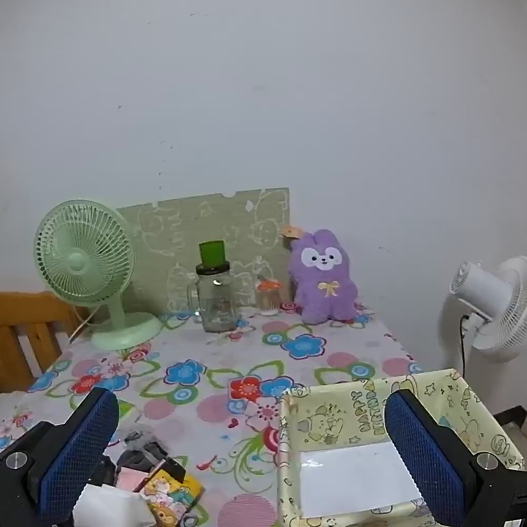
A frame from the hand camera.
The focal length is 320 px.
Can you estimate how wide the purple plush seen at (318,268) actually is, in centimeters? No need to be exact. Reply in plain English. -> Something like 12 centimeters.
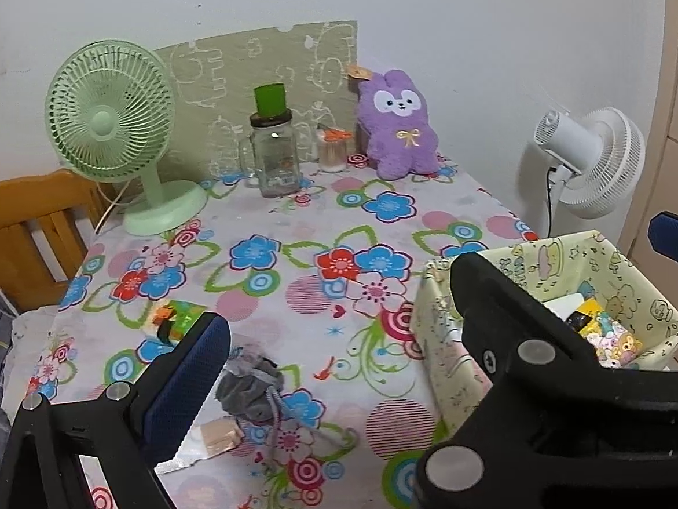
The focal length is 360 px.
Can you estimate how wide the purple plush rabbit seen at (392,116) actually is, in centimeters? No need to be exact. Reply in plain English. -> Something like 12 centimeters.
